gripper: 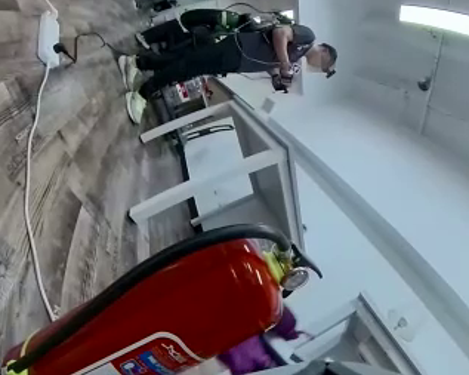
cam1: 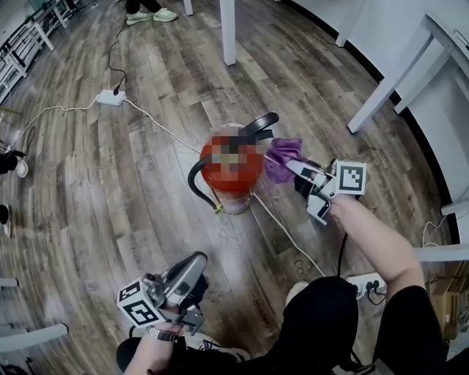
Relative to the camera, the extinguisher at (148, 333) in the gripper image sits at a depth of 0.19m.
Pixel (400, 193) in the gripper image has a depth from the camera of 1.65m.
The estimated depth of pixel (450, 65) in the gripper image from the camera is 1.74m.
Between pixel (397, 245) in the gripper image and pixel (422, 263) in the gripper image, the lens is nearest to pixel (422, 263) in the gripper image.
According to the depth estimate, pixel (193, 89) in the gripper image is 3.00m from the camera.
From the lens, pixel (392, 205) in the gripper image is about 1.57m away.
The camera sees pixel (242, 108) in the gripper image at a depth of 1.56m.
